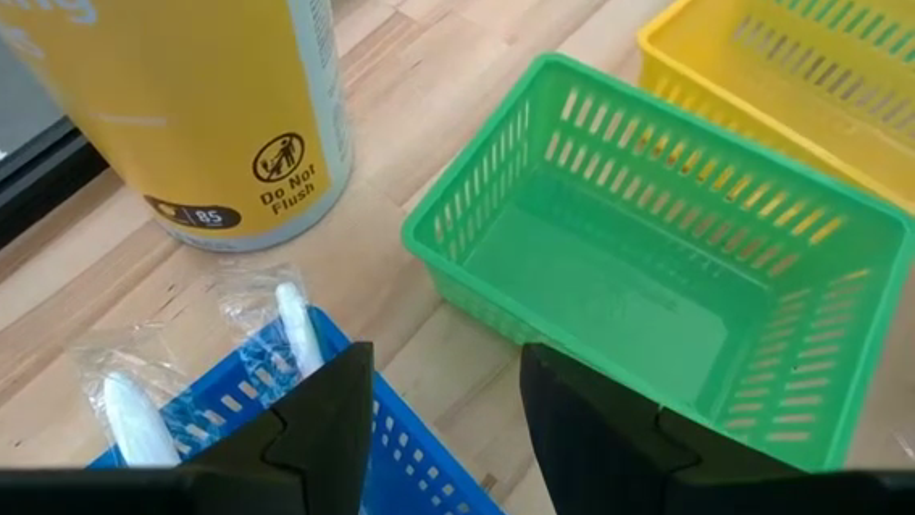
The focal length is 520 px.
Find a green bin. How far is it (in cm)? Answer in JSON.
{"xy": [647, 247], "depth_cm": 24.2}
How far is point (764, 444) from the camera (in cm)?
17.6
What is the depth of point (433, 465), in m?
0.157
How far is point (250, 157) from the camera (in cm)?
18.9
